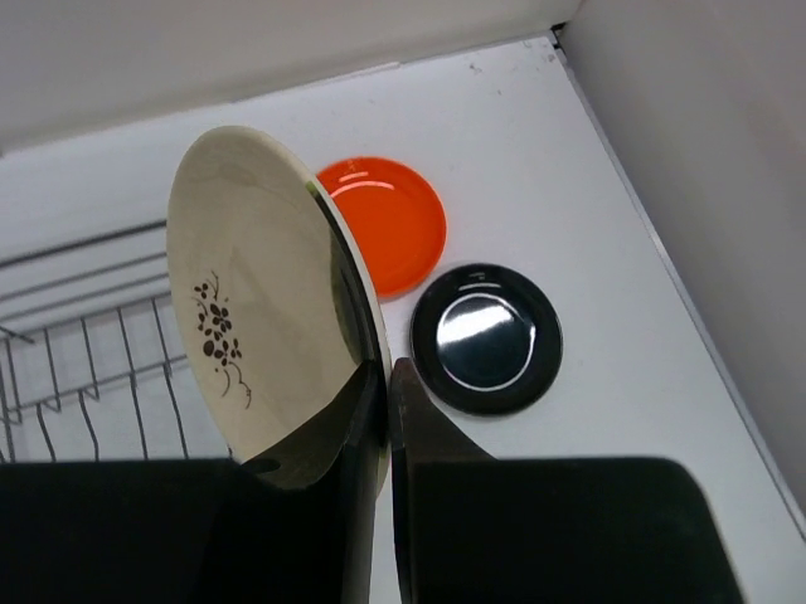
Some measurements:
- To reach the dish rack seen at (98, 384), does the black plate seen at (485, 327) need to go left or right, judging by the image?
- Left
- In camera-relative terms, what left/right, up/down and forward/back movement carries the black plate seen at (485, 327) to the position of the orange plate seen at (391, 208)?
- 9.4 centimeters to the left; 12.3 centimeters up; 2.2 centimeters forward
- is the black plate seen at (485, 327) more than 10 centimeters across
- Yes
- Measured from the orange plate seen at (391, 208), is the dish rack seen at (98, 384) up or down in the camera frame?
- Down
